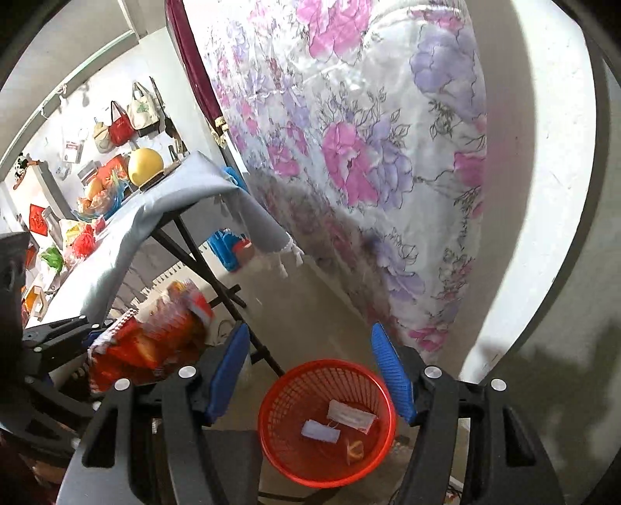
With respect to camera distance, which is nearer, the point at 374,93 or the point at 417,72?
the point at 417,72

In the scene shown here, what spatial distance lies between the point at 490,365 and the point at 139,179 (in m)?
1.022

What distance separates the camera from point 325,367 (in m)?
0.368

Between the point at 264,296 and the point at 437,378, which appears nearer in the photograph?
the point at 437,378

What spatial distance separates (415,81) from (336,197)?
0.232 m

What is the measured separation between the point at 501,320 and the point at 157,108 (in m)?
2.894

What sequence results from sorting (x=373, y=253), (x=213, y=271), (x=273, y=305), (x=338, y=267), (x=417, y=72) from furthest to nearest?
(x=213, y=271)
(x=273, y=305)
(x=338, y=267)
(x=373, y=253)
(x=417, y=72)

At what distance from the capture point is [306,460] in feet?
1.033

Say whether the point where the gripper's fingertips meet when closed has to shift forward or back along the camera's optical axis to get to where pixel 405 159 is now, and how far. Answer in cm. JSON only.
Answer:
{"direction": "forward", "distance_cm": 2.5}

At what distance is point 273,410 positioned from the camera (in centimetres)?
34.5

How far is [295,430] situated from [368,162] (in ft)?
1.492

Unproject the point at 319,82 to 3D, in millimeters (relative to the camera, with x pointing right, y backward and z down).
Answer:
(6, -192, -185)

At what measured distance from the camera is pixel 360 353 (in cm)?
80.0

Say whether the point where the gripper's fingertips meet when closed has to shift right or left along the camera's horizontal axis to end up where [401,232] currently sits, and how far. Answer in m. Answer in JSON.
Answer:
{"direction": "right", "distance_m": 0.080}

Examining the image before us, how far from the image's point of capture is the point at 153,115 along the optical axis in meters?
1.684

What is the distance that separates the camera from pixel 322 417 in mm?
422

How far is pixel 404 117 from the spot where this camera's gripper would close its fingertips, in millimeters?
149

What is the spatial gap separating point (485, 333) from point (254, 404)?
0.778 m

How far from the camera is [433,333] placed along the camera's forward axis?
27.2 centimetres

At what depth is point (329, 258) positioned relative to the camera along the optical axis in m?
0.588

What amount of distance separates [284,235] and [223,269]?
121.3cm

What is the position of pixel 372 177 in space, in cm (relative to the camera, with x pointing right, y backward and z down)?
(5.7, -21.2, -8.2)

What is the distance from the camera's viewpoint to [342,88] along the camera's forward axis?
171 millimetres

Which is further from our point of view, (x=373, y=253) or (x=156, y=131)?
(x=156, y=131)

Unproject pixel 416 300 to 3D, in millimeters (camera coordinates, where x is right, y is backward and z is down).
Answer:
(113, -243, 40)

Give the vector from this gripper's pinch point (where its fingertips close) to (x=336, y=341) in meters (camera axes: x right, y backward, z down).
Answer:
(0.087, -0.739, 0.256)

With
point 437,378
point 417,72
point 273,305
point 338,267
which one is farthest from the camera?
point 273,305
